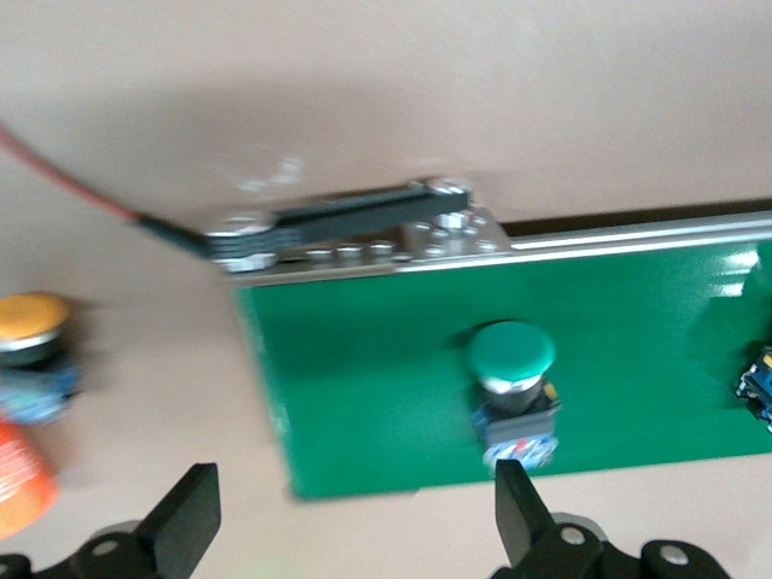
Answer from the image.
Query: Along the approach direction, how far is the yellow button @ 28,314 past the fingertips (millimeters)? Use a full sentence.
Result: To be level with the yellow button @ 28,314, the gripper must still advance 110 mm.
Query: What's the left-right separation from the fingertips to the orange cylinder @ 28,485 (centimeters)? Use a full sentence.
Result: The lateral offset of the orange cylinder @ 28,485 from the gripper fingertips is 24.4 cm to the left.
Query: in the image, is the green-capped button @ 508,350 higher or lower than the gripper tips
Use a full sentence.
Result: In the image, the green-capped button @ 508,350 appears higher than the gripper tips.
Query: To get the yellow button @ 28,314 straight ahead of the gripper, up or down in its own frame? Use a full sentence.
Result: In the gripper frame, the vertical direction toward the yellow button @ 28,314 is up.
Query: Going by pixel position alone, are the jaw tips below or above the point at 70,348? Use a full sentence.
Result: In the image, the jaw tips are below the point at 70,348.
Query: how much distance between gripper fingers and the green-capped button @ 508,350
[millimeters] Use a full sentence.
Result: The Euclidean distance from the gripper fingertips to the green-capped button @ 508,350 is 99 mm.
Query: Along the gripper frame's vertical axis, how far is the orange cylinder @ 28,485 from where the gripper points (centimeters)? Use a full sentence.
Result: In the gripper frame, the vertical correction needed to align with the orange cylinder @ 28,485 is 8.6 cm down.
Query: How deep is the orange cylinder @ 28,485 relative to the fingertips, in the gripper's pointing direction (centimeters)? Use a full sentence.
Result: The approach-axis offset between the TCP and the orange cylinder @ 28,485 is 15.4 cm.
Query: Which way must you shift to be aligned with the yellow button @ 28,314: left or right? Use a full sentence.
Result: The yellow button @ 28,314 is positioned to the gripper's left.
